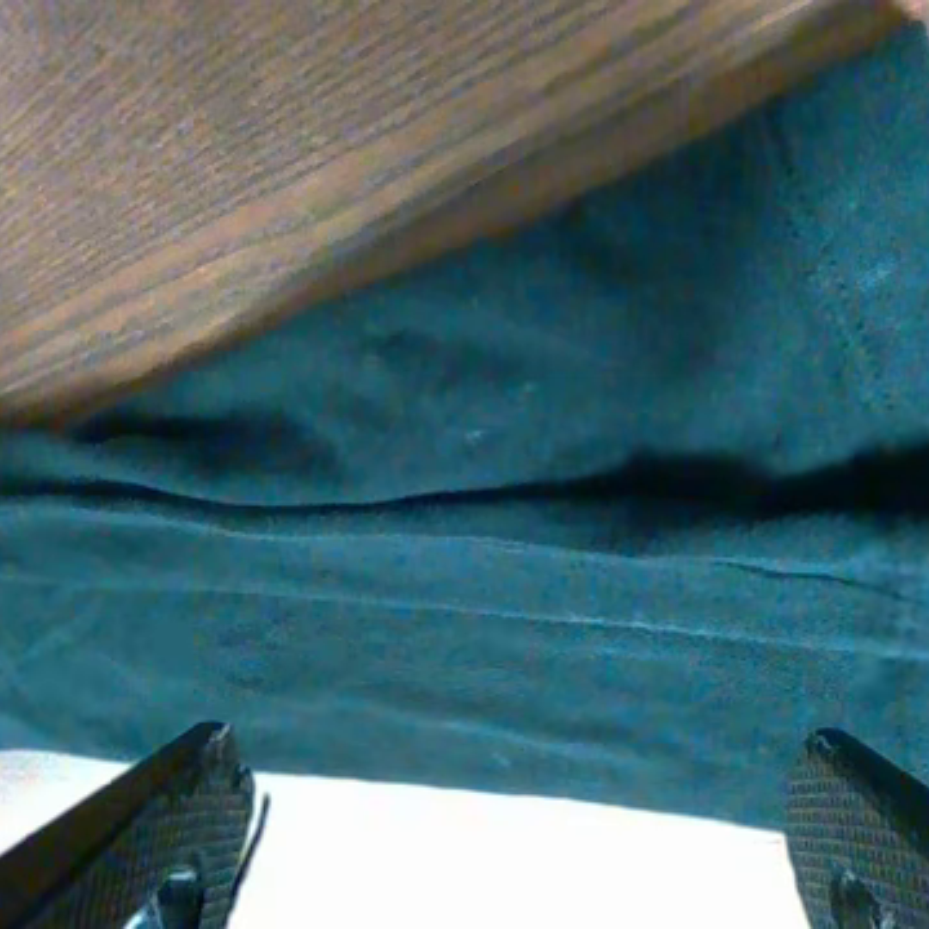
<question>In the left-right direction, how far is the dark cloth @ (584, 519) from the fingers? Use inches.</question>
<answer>0.5 to the right</answer>
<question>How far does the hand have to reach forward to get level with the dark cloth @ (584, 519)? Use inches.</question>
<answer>2.9</answer>
